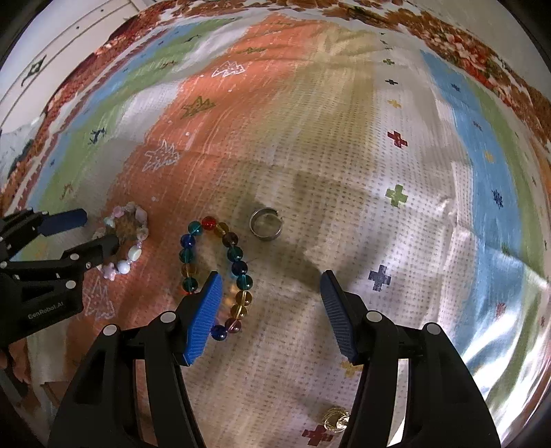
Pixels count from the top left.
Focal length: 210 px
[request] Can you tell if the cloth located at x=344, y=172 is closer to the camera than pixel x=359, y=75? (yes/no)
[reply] yes
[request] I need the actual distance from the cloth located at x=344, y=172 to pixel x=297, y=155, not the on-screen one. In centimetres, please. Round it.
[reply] roughly 4 centimetres
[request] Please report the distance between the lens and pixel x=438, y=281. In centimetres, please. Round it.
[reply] roughly 11 centimetres
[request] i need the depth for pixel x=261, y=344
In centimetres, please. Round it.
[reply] roughly 11 centimetres
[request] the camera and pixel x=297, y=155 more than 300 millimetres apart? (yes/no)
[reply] no
